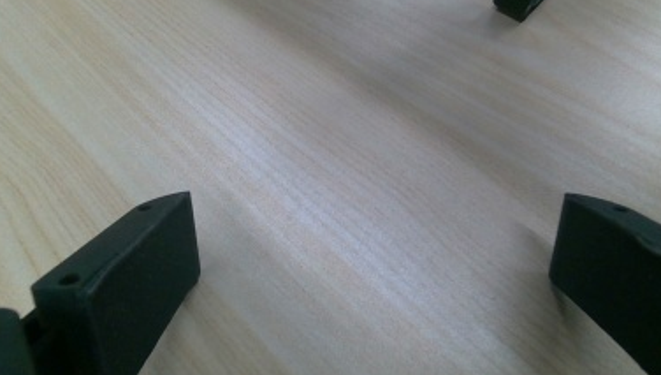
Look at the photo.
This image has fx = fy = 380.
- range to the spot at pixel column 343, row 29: 8 in
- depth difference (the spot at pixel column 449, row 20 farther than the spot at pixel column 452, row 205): 2 in
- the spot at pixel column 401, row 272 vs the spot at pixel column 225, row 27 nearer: the spot at pixel column 401, row 272
